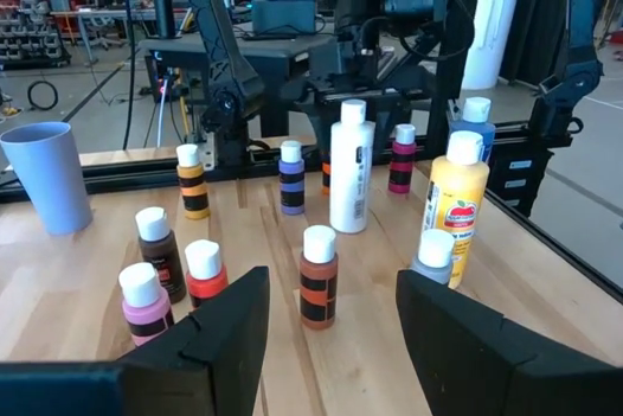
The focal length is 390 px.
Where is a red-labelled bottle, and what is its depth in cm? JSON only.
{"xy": [205, 276], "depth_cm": 30.4}
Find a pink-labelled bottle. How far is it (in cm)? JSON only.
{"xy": [147, 309], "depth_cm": 28.1}
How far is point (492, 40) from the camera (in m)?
3.541
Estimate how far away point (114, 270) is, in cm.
43.8
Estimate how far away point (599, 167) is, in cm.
248.7
